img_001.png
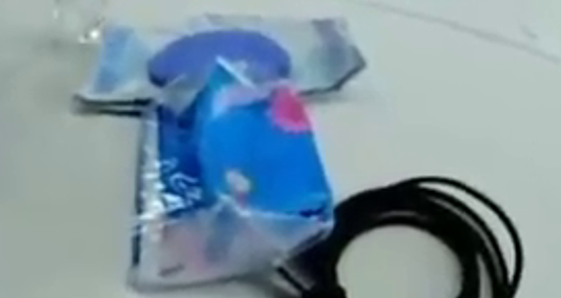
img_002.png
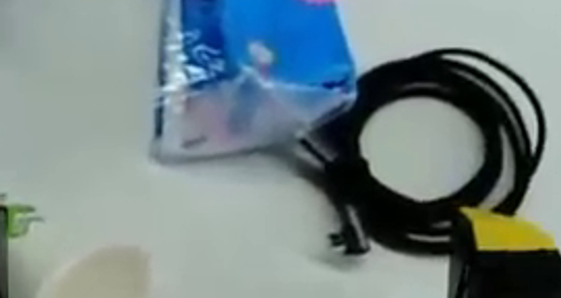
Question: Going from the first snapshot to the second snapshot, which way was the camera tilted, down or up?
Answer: Down.

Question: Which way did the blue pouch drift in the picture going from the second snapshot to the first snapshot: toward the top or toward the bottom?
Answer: Toward the bottom.

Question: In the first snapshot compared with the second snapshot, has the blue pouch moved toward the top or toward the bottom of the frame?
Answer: Toward the bottom.

